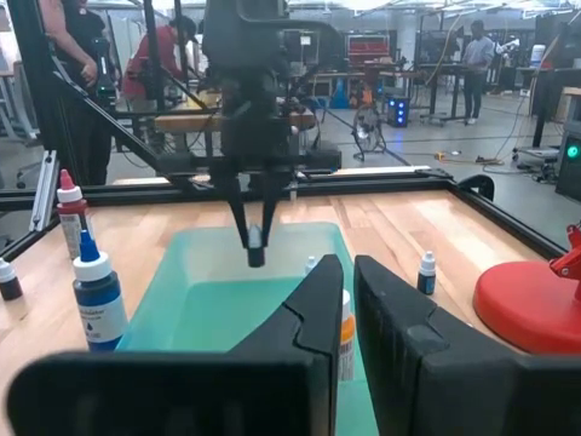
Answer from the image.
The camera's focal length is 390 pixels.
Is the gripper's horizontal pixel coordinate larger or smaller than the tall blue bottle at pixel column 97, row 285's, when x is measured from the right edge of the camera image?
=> Smaller.
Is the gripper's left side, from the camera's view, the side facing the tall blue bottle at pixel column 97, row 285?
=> Yes.
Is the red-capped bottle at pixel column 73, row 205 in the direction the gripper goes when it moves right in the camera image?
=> No.
